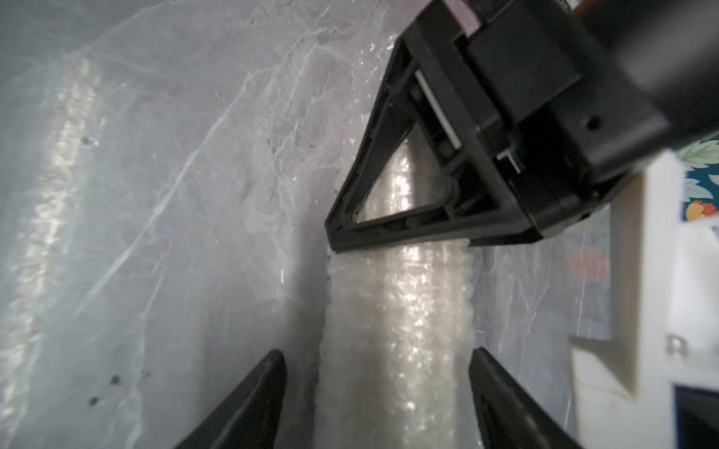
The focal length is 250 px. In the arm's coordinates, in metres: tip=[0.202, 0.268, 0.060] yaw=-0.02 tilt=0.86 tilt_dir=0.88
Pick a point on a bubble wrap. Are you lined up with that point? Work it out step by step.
Bubble wrap: pixel (401, 296)
Going straight down, the gripper lands at: (362, 358)
Offset right in the image: about 0.011 m
Offset up in the image: about 0.023 m
Image right, in the arm's axes = (cos(yaw), sin(yaw)) = (cos(-0.02), sin(-0.02)) = (1.000, -0.020)
Image up, in the arm's axes = (-sin(yaw), cos(yaw)) = (0.020, 1.000)
Move = offset right * image right + offset up * image up = 0.011 * (1.000, -0.020) + 0.023 * (0.020, 1.000) = (0.011, 0.023) m
New position = tip + move = (0.202, 0.268) + (0.011, 0.023) = (0.213, 0.291) m
Distance to move = sqrt(0.011^2 + 0.023^2) = 0.025 m
Lined up (within 0.02 m)? 0.025 >= 0.02, so no
